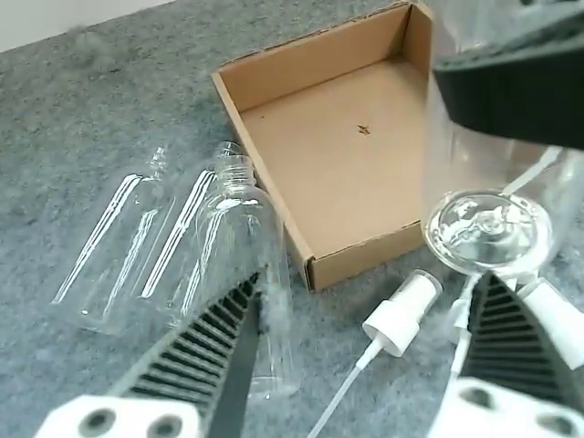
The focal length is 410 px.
camera-to-spot at pixel <185, 55> distance (meters):
0.344
closer one (the spot at pixel <398, 169>, the spot at pixel <135, 422>):
spot at pixel <135, 422>
Distance (the box near <338, 155>, the spot at pixel <297, 137>) (meters):
0.032
distance between the spot at pixel <135, 422> and the spot at pixel <391, 373> (meters):
0.155
depth reading for the box near <338, 155> (meters):
0.273
the spot at pixel <406, 154> depth estimate (meters):
0.268
